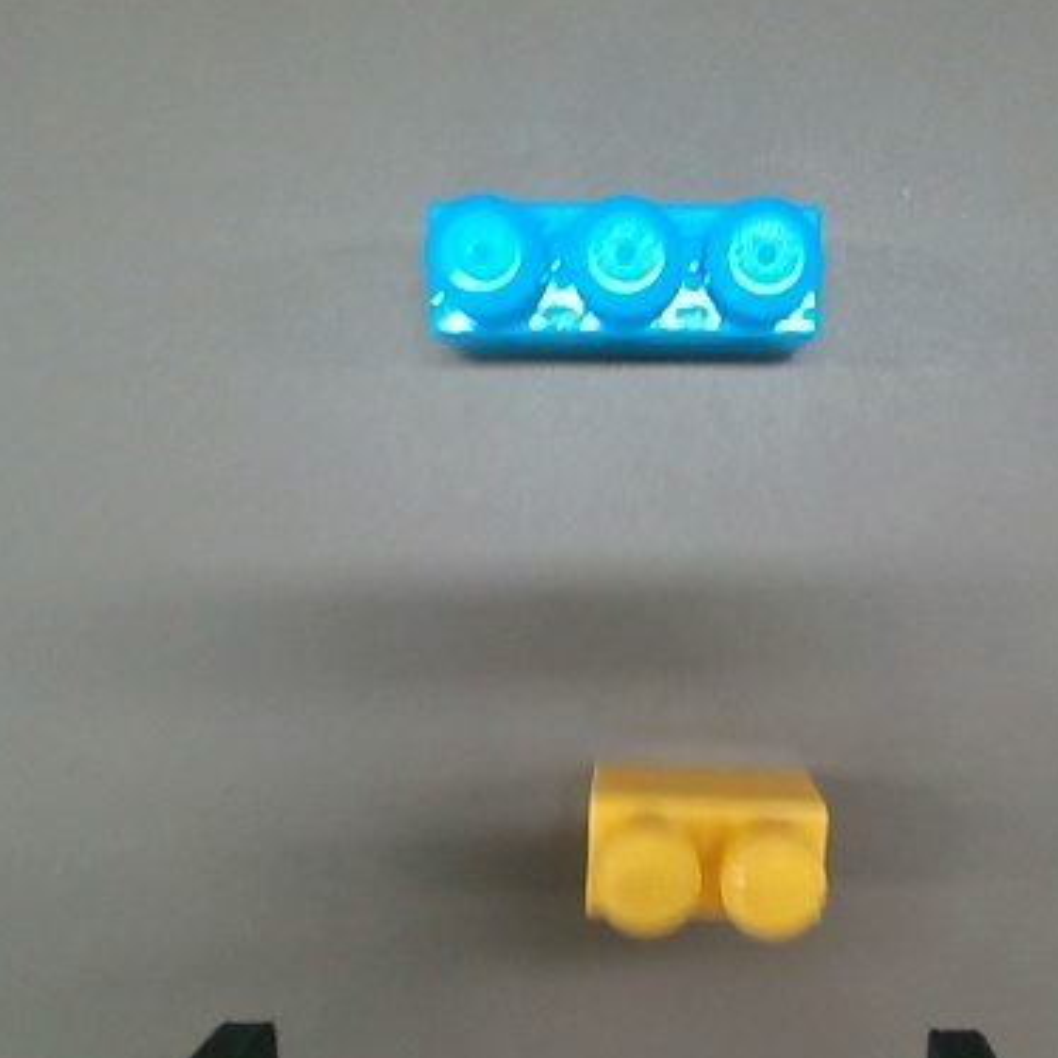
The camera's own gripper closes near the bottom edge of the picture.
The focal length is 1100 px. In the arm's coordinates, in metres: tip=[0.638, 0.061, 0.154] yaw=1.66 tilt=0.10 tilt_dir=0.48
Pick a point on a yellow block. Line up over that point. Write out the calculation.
Yellow block: at (683, 838)
Spot straight below the gripper: (619, 780)
Offset right in the image ≈ 0.016 m
Offset up in the image ≈ -0.009 m
Image right, in the arm's axes = (cos(yaw), sin(yaw)) = (cos(1.66), sin(1.66)) = (-0.089, 0.996)
Image up, in the arm's axes = (-sin(yaw), cos(yaw)) = (-0.996, -0.089)
Move = offset right × image right + offset up × image up = 0.016 × (-0.089, 0.996) + (-0.009) × (-0.996, -0.089) = (0.008, 0.017) m
Goal = tip + move = (0.638, 0.061) + (0.008, 0.017) = (0.646, 0.078) m
Length of the move = √(0.008² + 0.017²) = 0.019 m
Lined up before the move (within 0.02 m)? 0.019 < 0.02, so yes
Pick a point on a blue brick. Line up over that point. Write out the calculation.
Blue brick: at (626, 272)
Spot straight below the gripper: (619, 780)
Offset right in the image ≈ 0.005 m
Offset up in the image ≈ 0.128 m
Image right, in the arm's axes = (cos(yaw), sin(yaw)) = (cos(1.66), sin(1.66)) = (-0.089, 0.996)
Image up, in the arm's axes = (-sin(yaw), cos(yaw)) = (-0.996, -0.089)
Move = offset right × image right + offset up × image up = 0.005 × (-0.089, 0.996) + 0.128 × (-0.996, -0.089) = (-0.128, -0.006) m
Goal = tip + move = (0.638, 0.061) + (-0.128, -0.006) = (0.510, 0.055) m
Length of the move = √((-0.128)² + (-0.006)²) = 0.128 m
Lined up before the move (within 0.02 m)? 0.128 ≥ 0.02, so no
